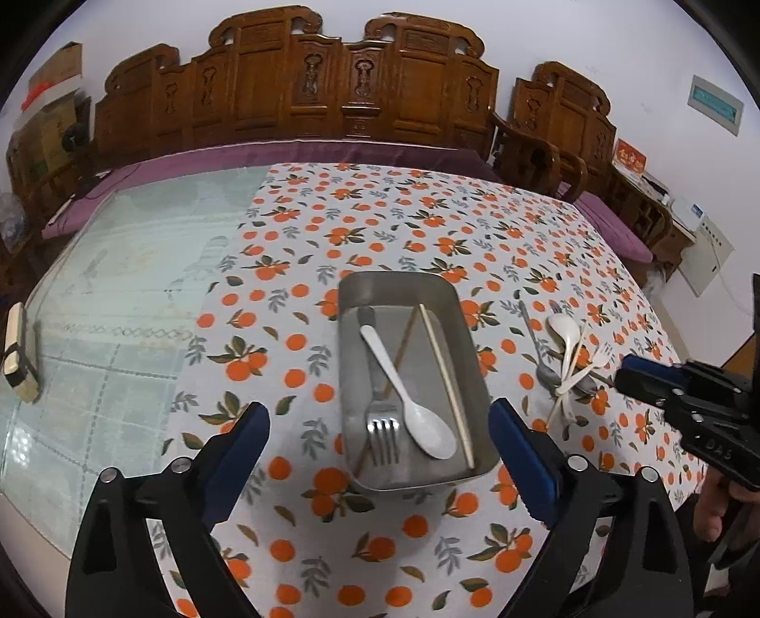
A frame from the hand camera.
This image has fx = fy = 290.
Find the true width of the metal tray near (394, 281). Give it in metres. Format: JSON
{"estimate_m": 0.133}
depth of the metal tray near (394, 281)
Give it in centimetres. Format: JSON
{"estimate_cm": 31.2}
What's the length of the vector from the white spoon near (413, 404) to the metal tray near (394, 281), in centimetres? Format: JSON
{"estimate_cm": 13.1}
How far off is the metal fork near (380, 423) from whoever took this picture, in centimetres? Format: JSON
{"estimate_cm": 24.1}
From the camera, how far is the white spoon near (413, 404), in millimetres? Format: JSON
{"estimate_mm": 262}
